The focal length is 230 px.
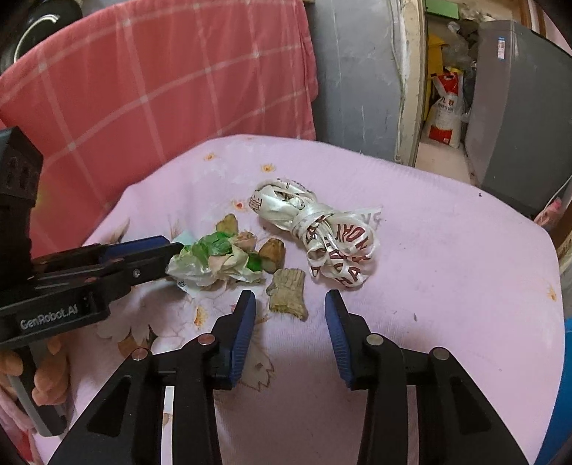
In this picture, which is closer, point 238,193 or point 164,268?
point 164,268

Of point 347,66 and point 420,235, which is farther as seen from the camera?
point 347,66

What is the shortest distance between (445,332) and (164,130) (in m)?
0.341

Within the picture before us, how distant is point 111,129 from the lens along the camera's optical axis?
0.594 ft

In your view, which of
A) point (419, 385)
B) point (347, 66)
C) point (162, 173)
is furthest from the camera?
point (347, 66)

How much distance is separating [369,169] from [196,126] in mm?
243

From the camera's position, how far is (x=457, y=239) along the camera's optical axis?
12.1 centimetres

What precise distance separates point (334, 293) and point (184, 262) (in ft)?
0.274

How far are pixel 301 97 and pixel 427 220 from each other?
41.8 centimetres

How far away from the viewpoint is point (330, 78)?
0.482 metres

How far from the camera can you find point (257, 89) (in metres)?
0.335

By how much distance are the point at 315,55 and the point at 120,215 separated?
55.8cm

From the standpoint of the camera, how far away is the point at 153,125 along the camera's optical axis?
22.8 centimetres

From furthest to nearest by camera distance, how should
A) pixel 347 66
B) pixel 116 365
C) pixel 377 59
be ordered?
pixel 347 66
pixel 377 59
pixel 116 365

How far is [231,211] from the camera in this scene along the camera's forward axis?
0.573ft

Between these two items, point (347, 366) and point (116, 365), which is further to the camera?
point (116, 365)

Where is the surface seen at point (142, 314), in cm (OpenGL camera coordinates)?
(-9.2, -5.2, -11.8)

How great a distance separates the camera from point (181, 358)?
0.205 ft

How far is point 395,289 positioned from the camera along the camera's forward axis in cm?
11.0

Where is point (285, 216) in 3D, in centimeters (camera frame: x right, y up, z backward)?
(0.0, 1.0, -13.6)

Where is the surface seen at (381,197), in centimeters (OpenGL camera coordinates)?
(7.2, 2.6, -16.0)

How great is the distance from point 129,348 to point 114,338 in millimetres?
17

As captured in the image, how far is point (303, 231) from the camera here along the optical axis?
0.127m
